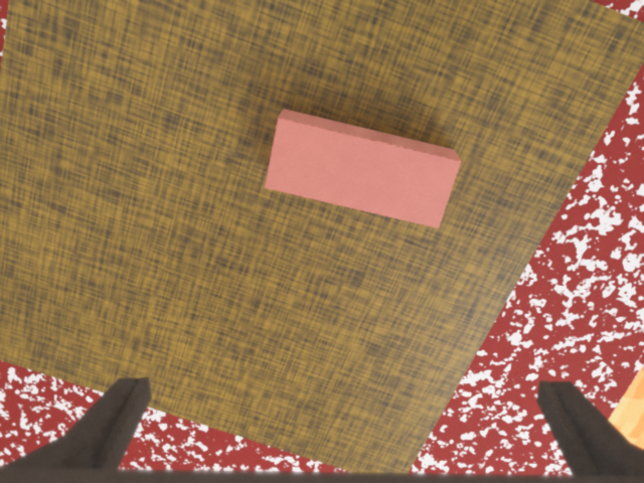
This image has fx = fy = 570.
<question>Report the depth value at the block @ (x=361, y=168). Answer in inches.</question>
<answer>About 10.9 in</answer>
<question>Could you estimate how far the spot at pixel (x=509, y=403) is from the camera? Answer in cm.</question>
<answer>About 35.4 cm</answer>
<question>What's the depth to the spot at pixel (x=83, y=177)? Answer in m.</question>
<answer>About 0.310 m</answer>
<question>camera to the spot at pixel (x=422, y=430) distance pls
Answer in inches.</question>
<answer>About 14.4 in</answer>
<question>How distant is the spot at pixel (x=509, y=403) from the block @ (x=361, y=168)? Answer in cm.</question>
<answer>About 18.4 cm</answer>
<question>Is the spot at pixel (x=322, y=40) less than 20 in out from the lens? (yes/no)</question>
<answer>Yes</answer>
